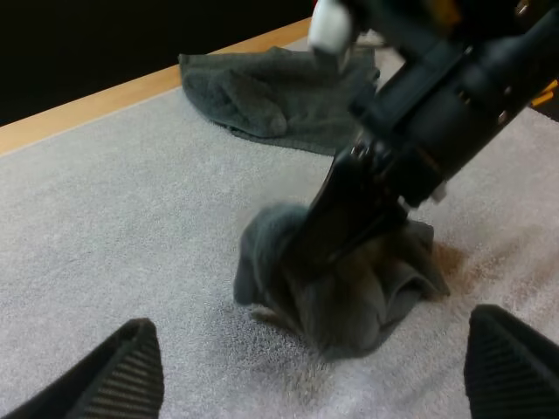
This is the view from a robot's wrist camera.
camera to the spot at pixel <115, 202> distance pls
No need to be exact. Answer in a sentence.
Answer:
It's roughly 569 mm from the lens.
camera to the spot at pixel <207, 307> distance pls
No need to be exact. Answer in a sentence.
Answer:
It's roughly 481 mm from the lens.
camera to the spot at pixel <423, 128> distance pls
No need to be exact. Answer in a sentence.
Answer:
It's roughly 262 mm from the lens.
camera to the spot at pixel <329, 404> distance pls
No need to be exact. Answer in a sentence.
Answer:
It's roughly 422 mm from the lens.
